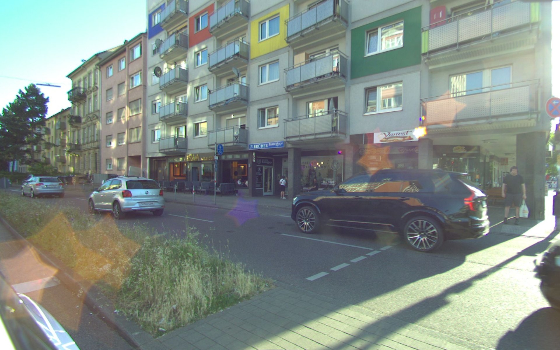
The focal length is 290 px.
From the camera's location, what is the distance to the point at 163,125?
27407 mm

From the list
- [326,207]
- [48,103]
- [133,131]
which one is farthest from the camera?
[48,103]

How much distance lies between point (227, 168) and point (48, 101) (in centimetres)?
4056

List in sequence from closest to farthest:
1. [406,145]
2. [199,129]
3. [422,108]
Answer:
[422,108] → [406,145] → [199,129]

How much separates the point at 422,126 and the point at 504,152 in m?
11.6

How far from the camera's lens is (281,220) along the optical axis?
10.6m

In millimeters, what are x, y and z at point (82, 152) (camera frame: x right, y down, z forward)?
(-28900, -3107, 43525)

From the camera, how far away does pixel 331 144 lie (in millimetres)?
15499

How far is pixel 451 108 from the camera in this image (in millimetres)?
11213

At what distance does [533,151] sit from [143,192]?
13780mm

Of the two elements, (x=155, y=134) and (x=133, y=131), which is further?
(x=133, y=131)

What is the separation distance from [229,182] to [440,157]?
47.0 ft

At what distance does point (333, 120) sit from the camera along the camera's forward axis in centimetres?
1554

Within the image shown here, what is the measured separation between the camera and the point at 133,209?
9.63 metres

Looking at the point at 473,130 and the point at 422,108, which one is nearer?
the point at 473,130

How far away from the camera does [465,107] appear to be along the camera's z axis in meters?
10.8

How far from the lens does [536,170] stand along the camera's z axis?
10.3 metres

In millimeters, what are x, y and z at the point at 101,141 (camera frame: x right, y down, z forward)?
(-22983, -4160, 38371)

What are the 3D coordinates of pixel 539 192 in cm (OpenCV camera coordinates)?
(932, 62, 1029)

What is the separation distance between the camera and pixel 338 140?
49.9 ft

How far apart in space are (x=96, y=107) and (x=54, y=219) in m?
38.1

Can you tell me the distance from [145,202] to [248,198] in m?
9.48

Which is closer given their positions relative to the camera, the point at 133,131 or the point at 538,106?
the point at 538,106
